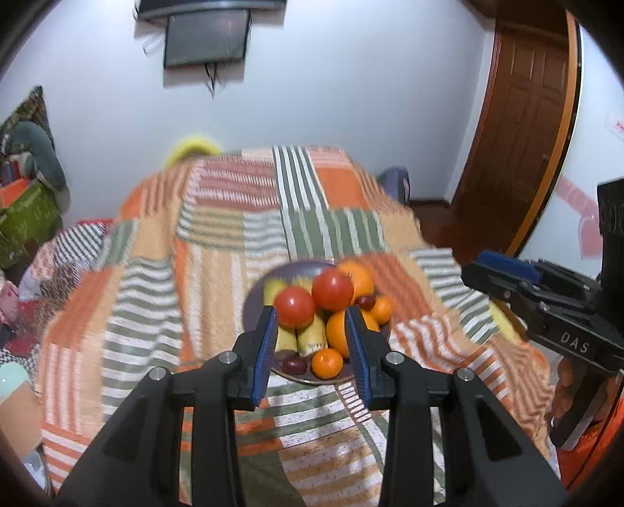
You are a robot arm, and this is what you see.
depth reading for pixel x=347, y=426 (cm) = 19.5
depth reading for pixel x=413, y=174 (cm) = 174.4
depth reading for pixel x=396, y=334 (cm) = 28.9
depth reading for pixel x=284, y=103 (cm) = 109.2
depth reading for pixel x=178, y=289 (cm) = 28.7
